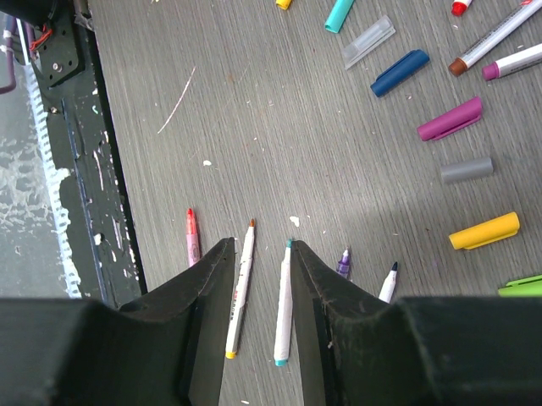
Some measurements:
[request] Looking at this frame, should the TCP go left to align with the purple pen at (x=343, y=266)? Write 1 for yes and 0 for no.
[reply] 0
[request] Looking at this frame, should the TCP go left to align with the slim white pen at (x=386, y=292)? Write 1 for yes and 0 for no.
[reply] 0
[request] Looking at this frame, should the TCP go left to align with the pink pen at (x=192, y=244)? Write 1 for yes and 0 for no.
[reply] 1
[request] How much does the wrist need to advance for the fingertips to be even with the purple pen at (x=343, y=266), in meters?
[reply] Looks like 0.052 m.
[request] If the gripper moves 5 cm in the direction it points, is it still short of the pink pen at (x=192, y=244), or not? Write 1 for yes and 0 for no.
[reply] 1
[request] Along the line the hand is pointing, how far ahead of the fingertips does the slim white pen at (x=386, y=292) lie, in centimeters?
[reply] Looks like 2.9 cm.
